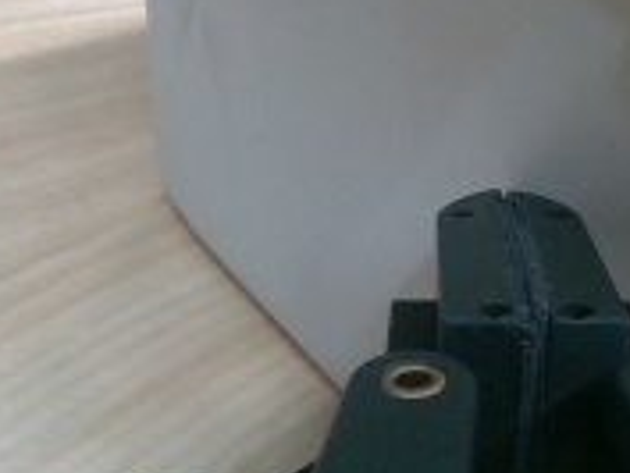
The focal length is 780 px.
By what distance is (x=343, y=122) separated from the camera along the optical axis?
13.1cm

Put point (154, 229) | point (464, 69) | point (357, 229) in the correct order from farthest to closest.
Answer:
point (154, 229), point (357, 229), point (464, 69)

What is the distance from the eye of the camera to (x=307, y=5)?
12.4 cm

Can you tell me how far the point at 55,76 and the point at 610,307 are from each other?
0.203 meters

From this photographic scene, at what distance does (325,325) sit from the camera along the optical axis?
0.168m

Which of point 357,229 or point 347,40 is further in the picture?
point 357,229

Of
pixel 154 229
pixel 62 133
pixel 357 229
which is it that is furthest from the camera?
pixel 62 133

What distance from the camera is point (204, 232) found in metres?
0.195

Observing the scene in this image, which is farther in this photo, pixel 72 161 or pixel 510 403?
pixel 72 161

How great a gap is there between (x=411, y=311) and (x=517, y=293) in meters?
0.016

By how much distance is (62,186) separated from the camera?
208 millimetres

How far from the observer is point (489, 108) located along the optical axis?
0.316 ft

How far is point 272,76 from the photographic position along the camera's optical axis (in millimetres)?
146

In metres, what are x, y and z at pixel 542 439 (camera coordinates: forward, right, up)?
(0.078, 0.024, -0.021)

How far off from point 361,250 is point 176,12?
68 mm

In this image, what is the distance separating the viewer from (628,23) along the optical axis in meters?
0.077

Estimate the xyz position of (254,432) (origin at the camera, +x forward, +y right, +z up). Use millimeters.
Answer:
(163, -12, -40)

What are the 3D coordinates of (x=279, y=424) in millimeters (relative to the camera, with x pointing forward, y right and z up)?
(164, -7, -39)

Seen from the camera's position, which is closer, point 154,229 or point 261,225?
point 261,225

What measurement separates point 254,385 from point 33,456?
44 millimetres

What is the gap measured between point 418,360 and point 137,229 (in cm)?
13.8

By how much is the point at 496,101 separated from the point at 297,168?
0.213 feet

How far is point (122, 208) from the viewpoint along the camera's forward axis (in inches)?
8.06
